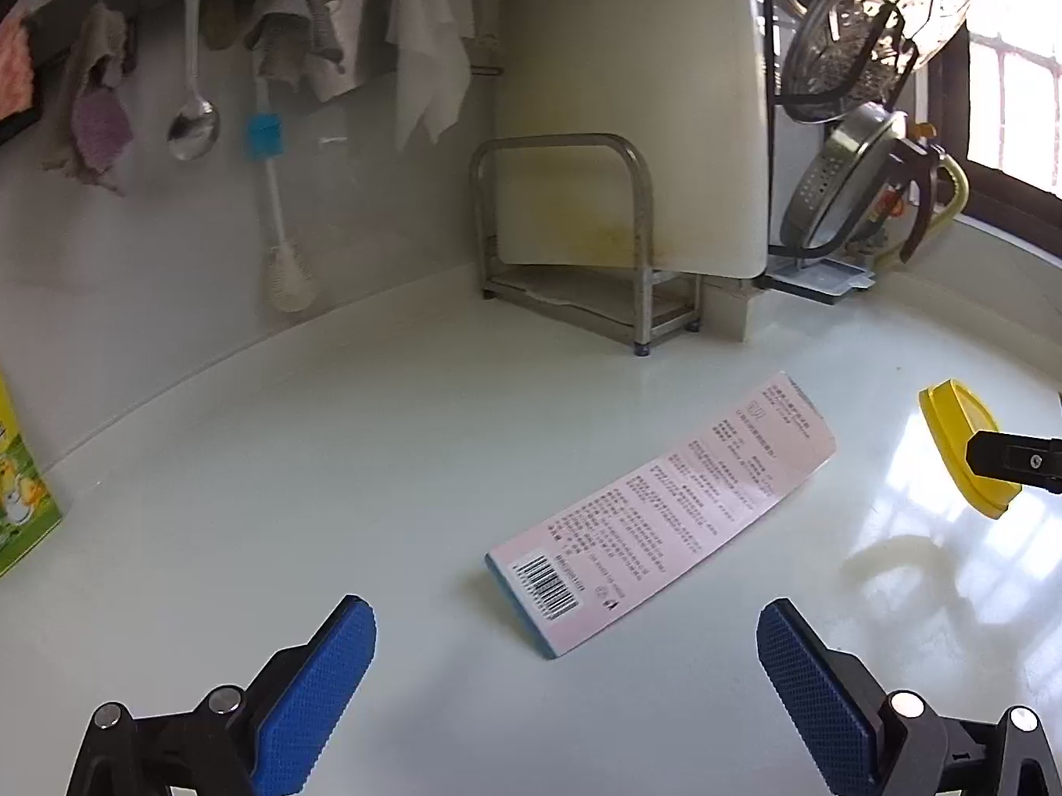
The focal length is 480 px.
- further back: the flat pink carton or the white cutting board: the white cutting board
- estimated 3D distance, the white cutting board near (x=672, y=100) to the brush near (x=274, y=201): 12.7 inches
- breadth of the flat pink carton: 2.0 inches
